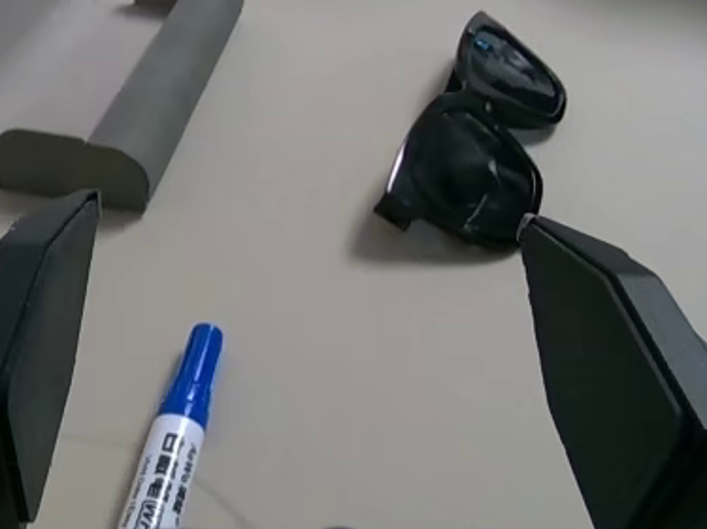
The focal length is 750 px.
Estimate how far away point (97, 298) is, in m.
0.240
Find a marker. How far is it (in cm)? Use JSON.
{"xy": [163, 479], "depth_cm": 18.1}
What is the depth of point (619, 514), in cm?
9.0
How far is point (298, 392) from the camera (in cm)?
21.6
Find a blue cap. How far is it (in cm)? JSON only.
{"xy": [189, 396], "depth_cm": 20.1}
